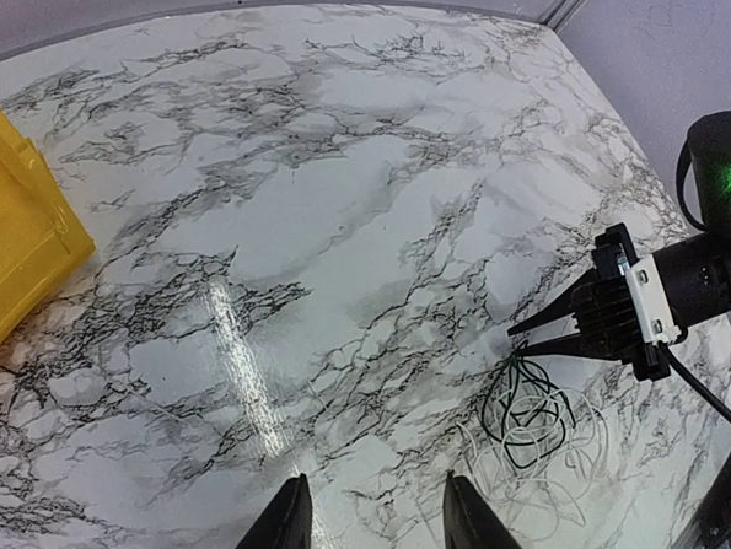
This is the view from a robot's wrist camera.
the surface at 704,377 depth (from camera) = 0.38 m
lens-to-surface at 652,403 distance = 0.34 m
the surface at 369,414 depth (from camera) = 0.26 m
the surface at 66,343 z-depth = 0.21 m
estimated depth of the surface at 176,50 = 0.32 m
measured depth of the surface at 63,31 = 0.30 m
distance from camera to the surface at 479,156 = 0.38 m
